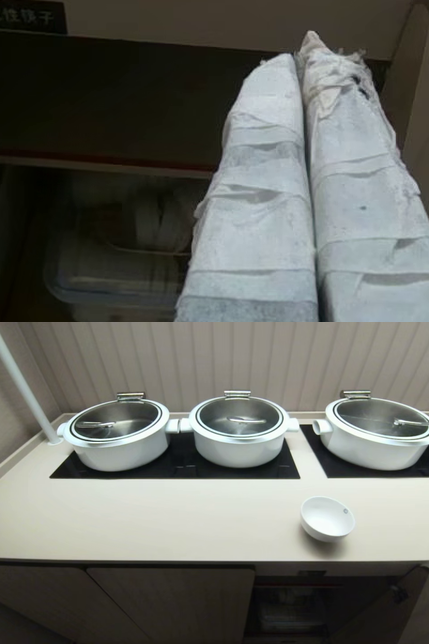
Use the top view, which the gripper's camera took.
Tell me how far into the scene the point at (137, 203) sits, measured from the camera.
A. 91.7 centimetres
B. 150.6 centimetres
A. 91.7 centimetres
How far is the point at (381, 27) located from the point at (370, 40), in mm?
11 millimetres.
